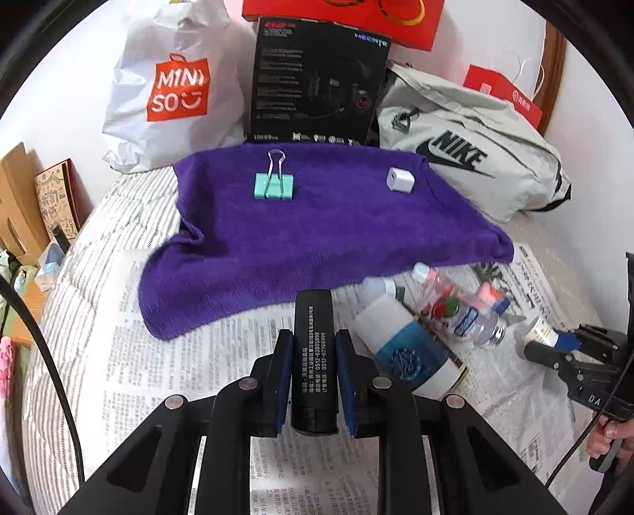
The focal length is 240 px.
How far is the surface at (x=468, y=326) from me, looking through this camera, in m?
0.155
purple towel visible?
Yes.
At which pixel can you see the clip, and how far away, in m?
(x=274, y=184), 0.248 metres
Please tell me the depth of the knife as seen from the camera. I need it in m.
Not visible.
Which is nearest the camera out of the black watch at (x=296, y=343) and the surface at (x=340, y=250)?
No black watch in this image.
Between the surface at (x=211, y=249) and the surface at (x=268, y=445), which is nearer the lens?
surface at (x=268, y=445)
